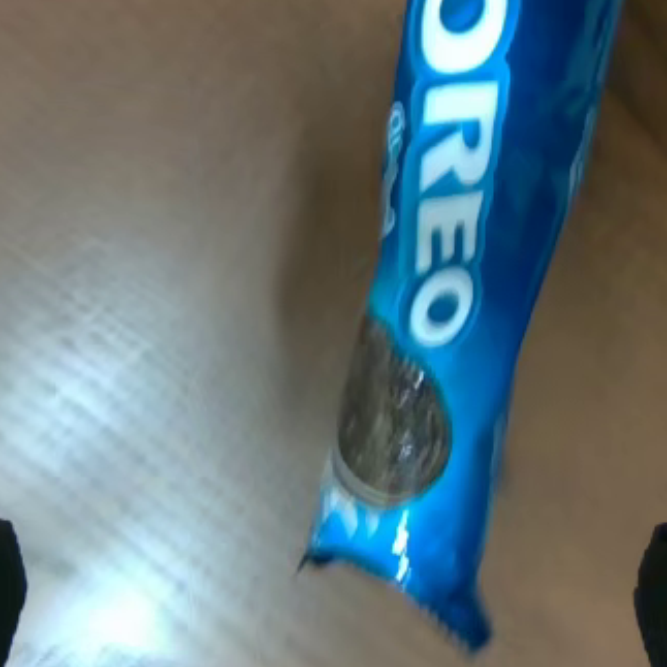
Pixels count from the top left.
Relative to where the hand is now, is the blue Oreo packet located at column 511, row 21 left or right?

I'm going with right.

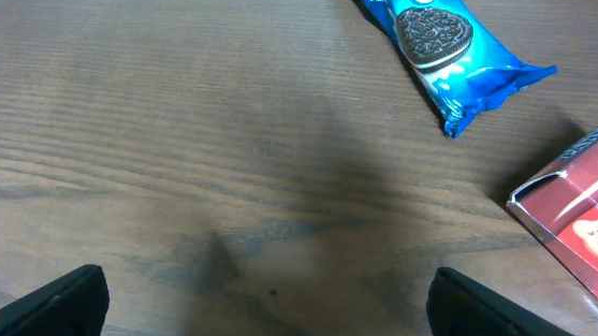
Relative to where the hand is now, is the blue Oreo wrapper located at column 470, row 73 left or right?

I'm going with right.

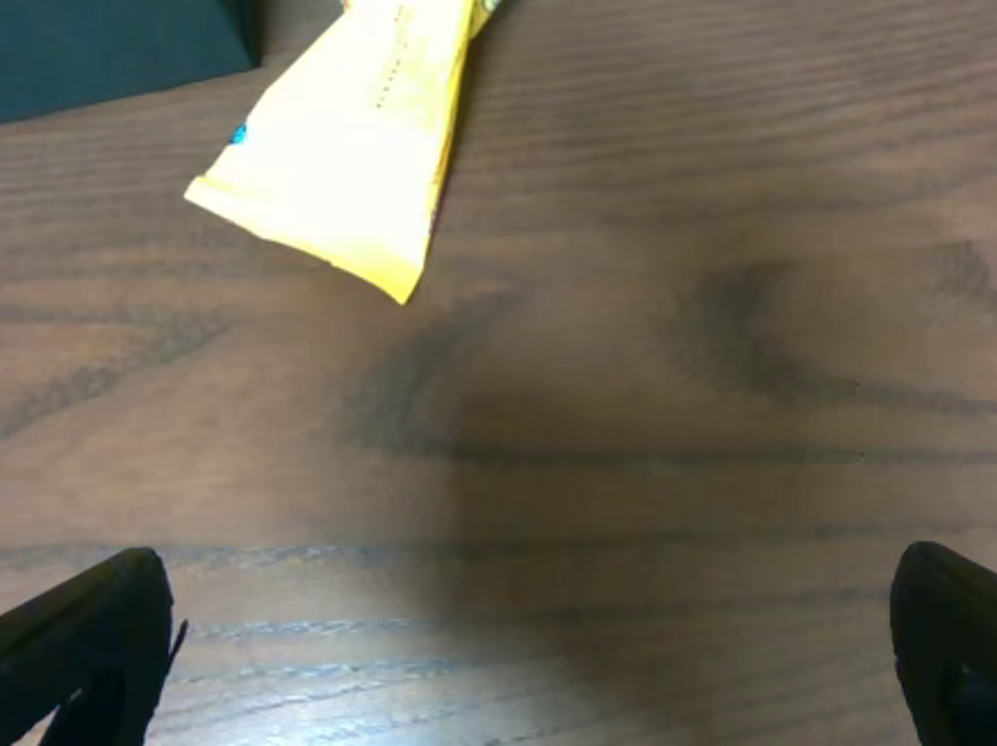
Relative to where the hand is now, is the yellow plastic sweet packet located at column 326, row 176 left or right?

I'm going with left.

